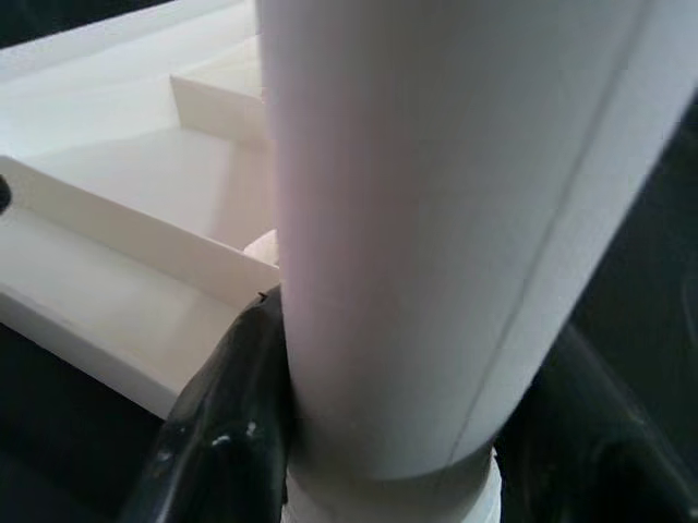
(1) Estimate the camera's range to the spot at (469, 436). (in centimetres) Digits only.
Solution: 6.1
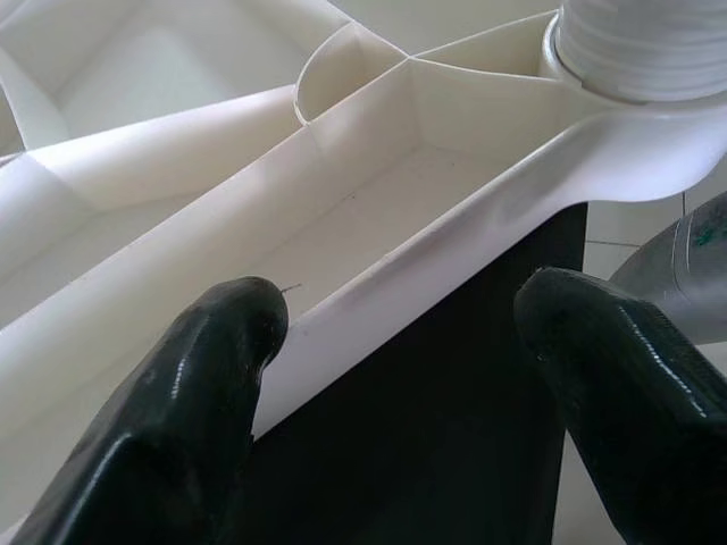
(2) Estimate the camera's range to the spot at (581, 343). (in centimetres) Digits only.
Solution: 7.6
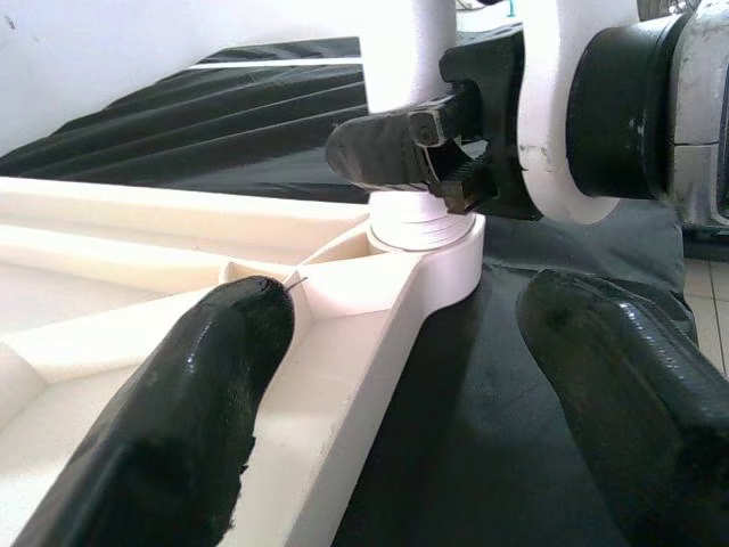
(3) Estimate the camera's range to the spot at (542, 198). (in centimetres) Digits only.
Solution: 12.6
